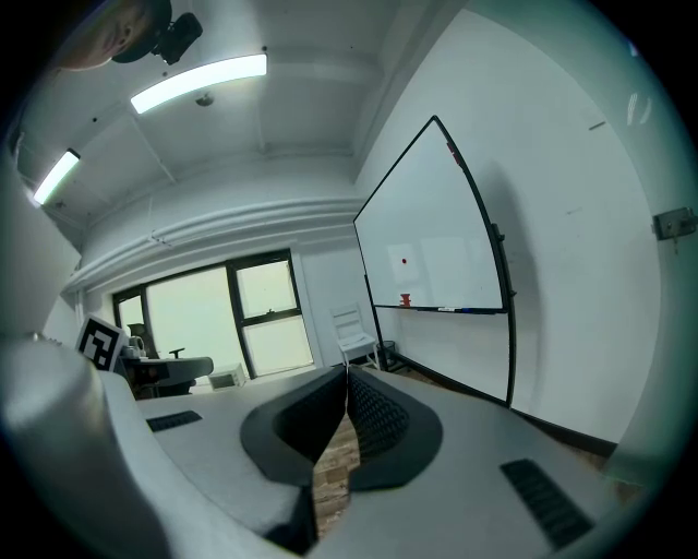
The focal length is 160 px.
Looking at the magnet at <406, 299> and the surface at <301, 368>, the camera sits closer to the magnet at <406, 299>.
